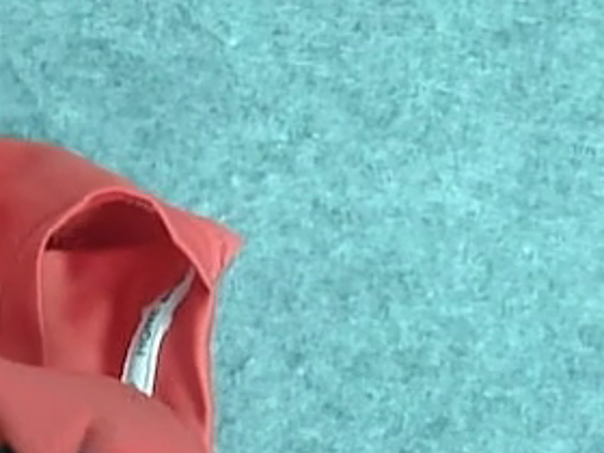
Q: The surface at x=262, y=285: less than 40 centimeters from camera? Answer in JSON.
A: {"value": true}
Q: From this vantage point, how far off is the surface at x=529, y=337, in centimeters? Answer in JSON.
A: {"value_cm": 32.1}
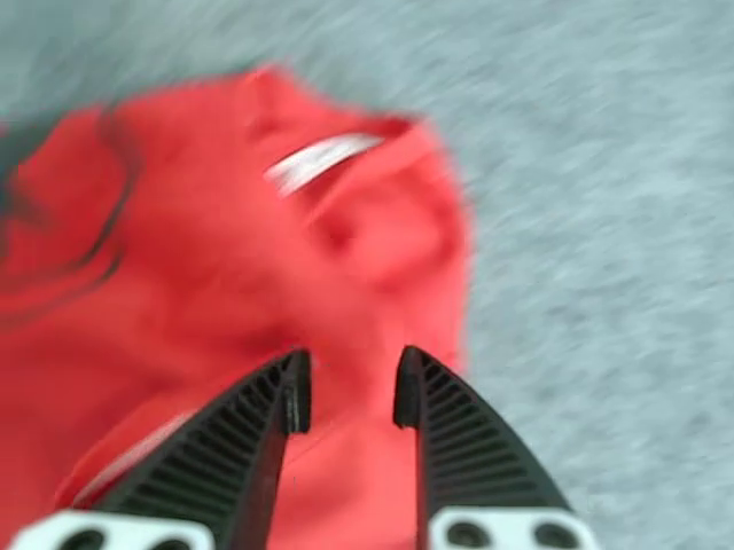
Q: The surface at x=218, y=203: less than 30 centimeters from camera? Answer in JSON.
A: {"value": true}
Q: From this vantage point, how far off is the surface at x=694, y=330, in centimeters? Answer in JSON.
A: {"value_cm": 16.2}
